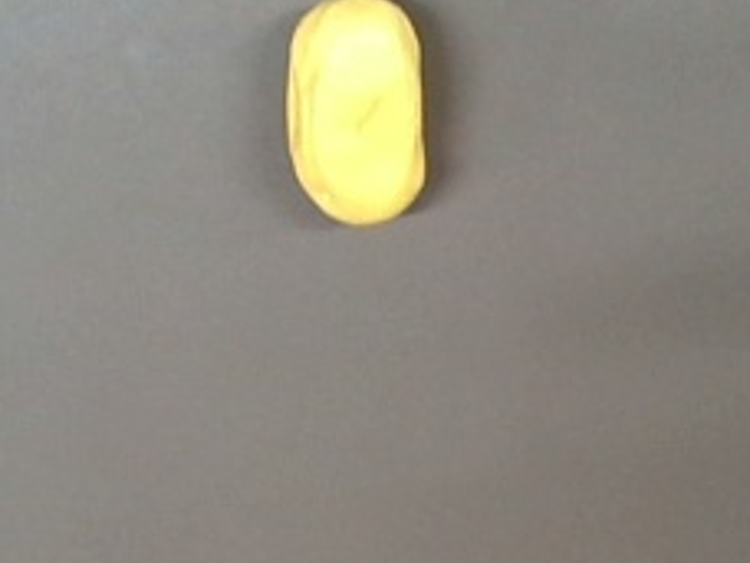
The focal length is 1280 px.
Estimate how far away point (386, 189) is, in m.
0.513
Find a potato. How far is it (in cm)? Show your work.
Location: (360, 110)
Edge pixels: (287, 110), (425, 110)
Size in the image = 425 - 287 = 138 px
Actual size ≈ 5.5 cm
Depth = focal length * actual size / size in the image = 1280 * 5.5 / 138 = 51.0 cm
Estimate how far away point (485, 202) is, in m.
0.556
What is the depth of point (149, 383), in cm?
59.9
